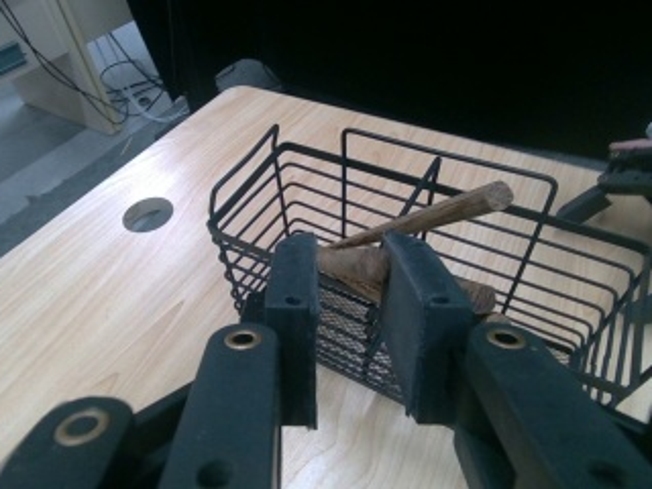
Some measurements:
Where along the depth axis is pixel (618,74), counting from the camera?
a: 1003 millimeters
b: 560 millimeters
a: 1003 millimeters
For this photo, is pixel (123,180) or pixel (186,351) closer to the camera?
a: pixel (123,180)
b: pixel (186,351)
b: pixel (186,351)
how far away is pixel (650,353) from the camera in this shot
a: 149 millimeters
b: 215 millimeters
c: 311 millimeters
c: 311 millimeters
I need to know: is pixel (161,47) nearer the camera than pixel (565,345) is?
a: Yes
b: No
b: No
